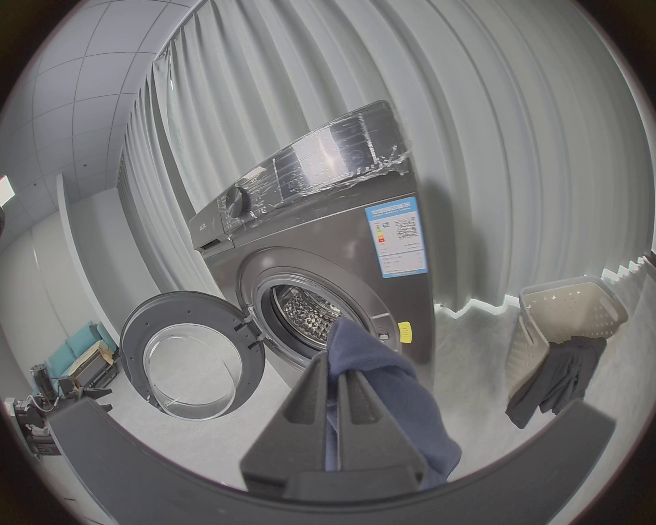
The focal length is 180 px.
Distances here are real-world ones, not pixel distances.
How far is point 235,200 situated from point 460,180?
82.1 centimetres

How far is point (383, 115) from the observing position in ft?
0.559

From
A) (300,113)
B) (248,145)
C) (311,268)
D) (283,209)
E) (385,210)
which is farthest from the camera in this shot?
(248,145)

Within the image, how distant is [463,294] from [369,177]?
918mm

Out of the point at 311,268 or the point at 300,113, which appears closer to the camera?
the point at 311,268

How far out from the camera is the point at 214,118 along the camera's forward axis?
0.810 m

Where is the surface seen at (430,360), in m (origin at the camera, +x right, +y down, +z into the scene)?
(0.211, 0.206, 0.310)

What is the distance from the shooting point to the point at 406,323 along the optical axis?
29.3 cm

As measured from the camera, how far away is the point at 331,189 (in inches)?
9.19

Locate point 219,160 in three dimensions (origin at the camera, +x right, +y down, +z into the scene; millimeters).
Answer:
(-716, -659, 946)

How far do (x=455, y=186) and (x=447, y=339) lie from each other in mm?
700

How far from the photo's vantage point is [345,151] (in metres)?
0.205

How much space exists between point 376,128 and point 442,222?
2.231ft

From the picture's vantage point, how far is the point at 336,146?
208 mm

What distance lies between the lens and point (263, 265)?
15.45 inches

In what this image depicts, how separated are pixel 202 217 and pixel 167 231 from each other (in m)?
1.570

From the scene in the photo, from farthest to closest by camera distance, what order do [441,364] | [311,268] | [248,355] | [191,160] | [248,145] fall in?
[191,160], [248,145], [441,364], [248,355], [311,268]

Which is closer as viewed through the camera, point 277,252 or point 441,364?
point 277,252

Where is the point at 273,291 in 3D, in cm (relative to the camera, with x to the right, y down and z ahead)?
(-17.3, 9.2, 53.1)

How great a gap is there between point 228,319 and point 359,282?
398 mm

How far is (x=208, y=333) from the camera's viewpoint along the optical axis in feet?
1.399

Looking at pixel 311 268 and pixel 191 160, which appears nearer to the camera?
pixel 311 268

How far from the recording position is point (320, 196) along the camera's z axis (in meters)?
0.247
